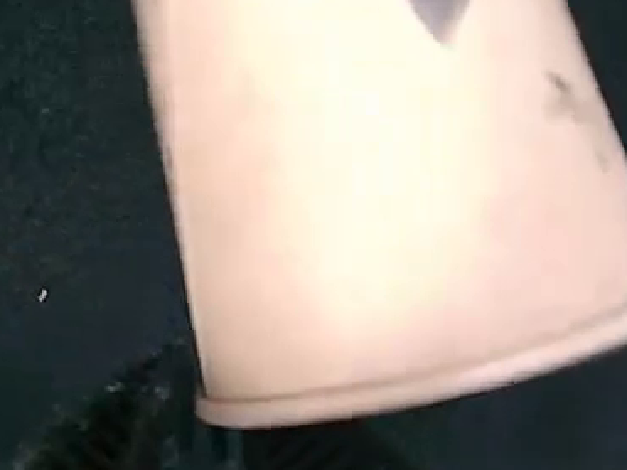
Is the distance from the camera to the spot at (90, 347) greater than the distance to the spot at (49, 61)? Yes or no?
yes
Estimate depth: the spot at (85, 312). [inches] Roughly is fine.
7
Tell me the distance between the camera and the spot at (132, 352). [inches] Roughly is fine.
7
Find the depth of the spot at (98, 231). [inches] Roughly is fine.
6
